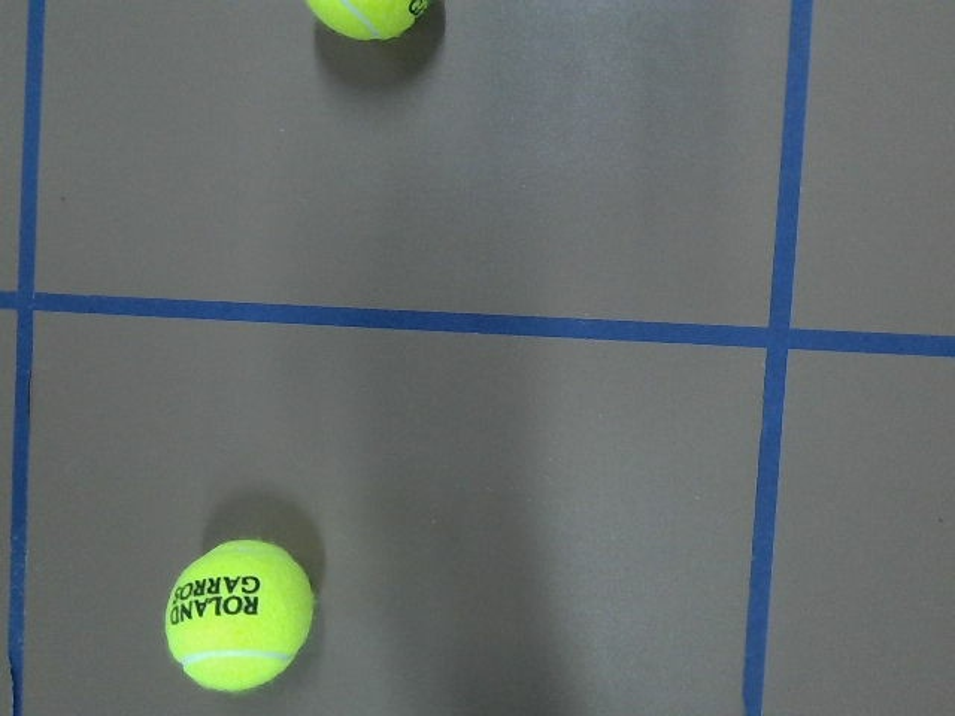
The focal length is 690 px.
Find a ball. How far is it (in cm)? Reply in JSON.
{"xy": [240, 604], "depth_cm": 31.2}
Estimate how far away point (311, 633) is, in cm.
37.2
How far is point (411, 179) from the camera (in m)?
0.36
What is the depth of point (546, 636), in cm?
35.7
